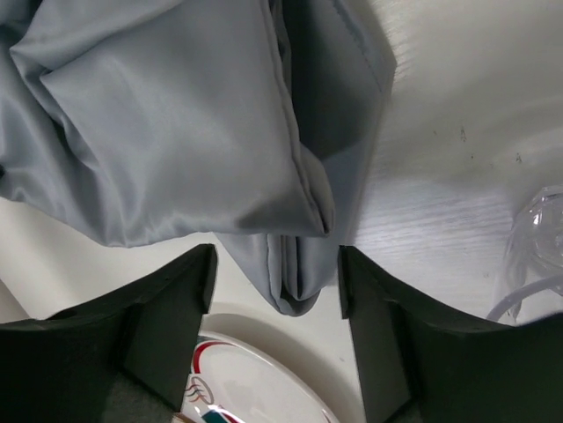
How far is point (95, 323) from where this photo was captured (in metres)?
0.068

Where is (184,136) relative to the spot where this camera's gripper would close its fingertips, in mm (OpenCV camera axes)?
(-46, -55, 22)

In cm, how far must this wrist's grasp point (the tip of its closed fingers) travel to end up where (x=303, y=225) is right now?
3.1

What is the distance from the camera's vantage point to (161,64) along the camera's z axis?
15.8 cm

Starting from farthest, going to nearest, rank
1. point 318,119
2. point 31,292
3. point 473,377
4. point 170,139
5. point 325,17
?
point 31,292, point 170,139, point 318,119, point 325,17, point 473,377

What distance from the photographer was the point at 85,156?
283mm

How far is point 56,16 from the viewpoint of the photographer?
0.202 meters

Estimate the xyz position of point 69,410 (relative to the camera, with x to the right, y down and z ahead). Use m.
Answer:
(-0.040, 0.036, 0.062)

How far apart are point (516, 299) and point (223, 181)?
0.473 ft

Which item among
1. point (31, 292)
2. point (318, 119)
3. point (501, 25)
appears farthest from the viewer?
point (31, 292)

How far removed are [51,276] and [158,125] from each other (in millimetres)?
419

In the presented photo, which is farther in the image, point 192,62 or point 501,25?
point 192,62

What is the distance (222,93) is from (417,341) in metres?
0.112

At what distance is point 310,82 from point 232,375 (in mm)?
297

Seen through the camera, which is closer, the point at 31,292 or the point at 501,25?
the point at 501,25

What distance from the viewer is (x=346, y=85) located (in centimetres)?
15.1

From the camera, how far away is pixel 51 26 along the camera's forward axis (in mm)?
203

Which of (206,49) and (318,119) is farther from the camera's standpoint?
(318,119)

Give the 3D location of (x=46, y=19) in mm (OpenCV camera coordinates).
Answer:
(-146, -113, 204)

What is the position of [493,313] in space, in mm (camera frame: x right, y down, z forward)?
(102, 52, 171)

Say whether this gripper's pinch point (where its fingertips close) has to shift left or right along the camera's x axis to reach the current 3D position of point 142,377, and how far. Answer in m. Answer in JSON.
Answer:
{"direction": "left", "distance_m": 0.030}

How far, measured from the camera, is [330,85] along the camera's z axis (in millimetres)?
154

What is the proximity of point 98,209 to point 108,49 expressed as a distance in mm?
167

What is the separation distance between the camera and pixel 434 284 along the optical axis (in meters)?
0.181

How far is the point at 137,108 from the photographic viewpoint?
0.196 m

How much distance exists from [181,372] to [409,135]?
130 millimetres

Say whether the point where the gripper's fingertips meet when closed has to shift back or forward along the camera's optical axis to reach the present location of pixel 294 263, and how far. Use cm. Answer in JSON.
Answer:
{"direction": "forward", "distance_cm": 3.4}
